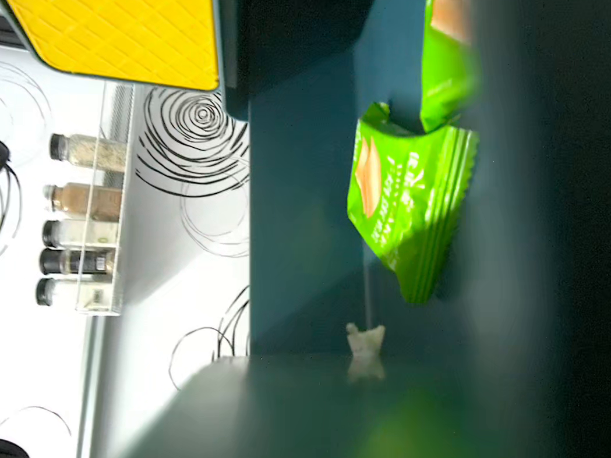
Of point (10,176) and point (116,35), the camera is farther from point (10,176).
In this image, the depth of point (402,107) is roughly 0.16 m.
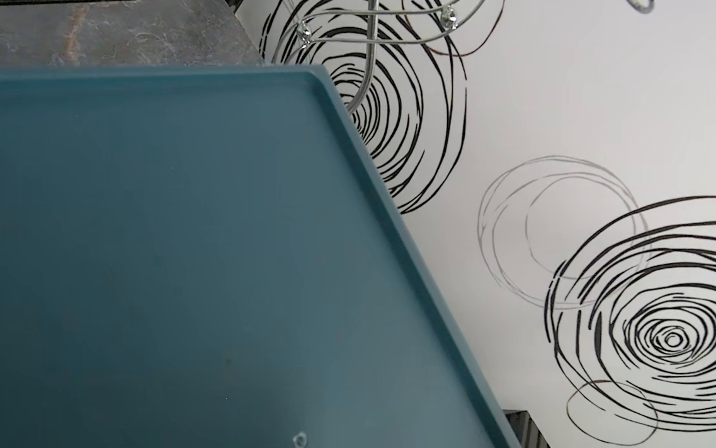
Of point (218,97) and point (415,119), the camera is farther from point (415,119).
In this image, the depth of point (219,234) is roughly 0.12 m.
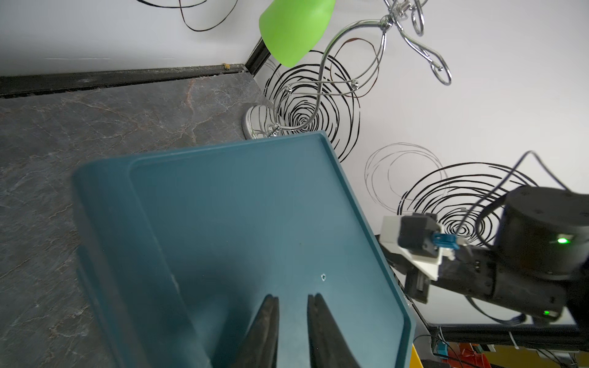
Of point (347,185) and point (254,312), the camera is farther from point (347,185).
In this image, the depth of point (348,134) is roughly 0.58 m.
